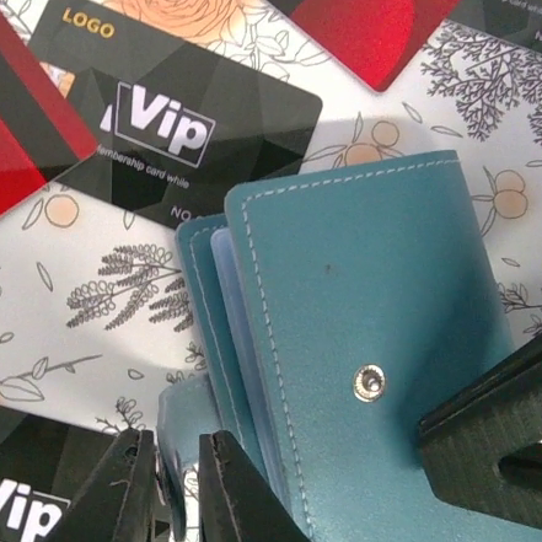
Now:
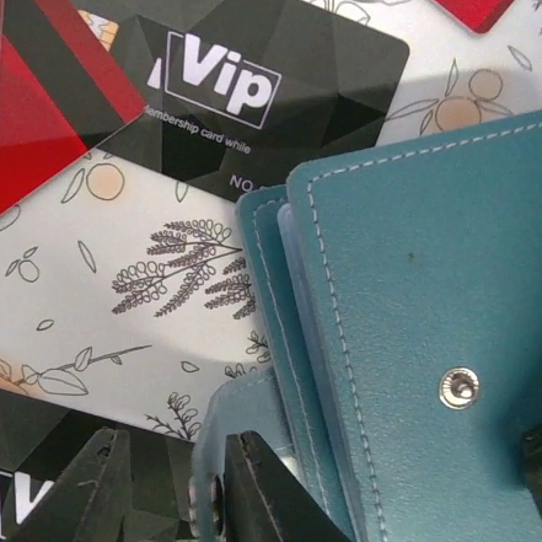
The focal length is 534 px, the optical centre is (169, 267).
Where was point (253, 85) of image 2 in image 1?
[191, 130]
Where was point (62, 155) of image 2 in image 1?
[23, 186]
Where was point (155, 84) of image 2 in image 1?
[106, 127]
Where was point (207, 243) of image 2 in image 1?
[150, 265]
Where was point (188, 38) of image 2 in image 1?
[135, 89]
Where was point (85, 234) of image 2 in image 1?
[43, 256]
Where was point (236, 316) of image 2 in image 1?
[176, 329]
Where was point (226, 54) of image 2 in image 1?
[168, 103]
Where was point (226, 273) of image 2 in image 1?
[168, 291]
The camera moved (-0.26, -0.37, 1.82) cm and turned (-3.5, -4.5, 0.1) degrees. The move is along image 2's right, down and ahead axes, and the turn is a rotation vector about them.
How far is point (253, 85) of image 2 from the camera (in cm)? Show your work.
Same point in image 1: (191, 130)
Lens distortion: small
With the camera's turn undone = (191, 130) rotated by (3.5, 4.5, -0.1) degrees = (234, 94)
Shift in x = 234 − 253 = -19 px
Pixels from centre = 234 − 169 = 65 px
Depth = (focal length × move right − pixels from centre × move ahead) ÷ shift = (534 × (-0.26) − 65 × 1.82) ÷ (-19) = (-138.84 − 118.3) ÷ (-19) = -257.14 ÷ (-19) = 13.5 cm
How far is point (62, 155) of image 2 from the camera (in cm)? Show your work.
Same point in image 1: (23, 186)
Lens distortion: small
With the camera's turn undone = (23, 186) rotated by (3.5, 4.5, -0.1) degrees = (66, 154)
Shift in x = 66 − 62 = 4 px, too small to triangulate
Estimated depth ≈ 12.9 cm
